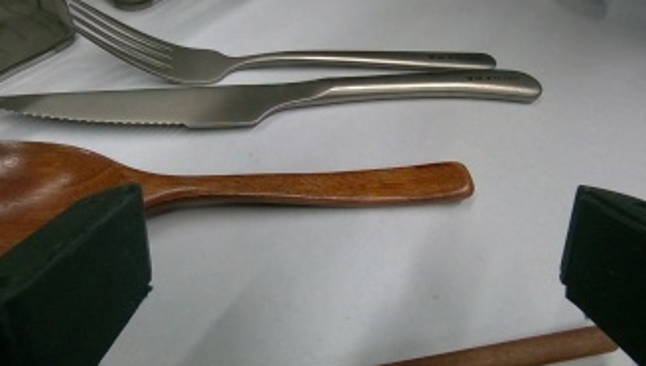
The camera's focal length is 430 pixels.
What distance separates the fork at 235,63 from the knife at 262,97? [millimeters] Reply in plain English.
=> Best guess: 25 mm.
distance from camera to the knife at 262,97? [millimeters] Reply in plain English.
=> 171 mm or so.
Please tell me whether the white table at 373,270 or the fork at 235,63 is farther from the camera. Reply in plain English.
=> The fork is deeper.
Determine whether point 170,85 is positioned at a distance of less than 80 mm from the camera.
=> no
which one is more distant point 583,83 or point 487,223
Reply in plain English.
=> Point 583,83 is the farther one.
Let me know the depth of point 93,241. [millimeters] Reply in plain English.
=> It's 66 mm away.
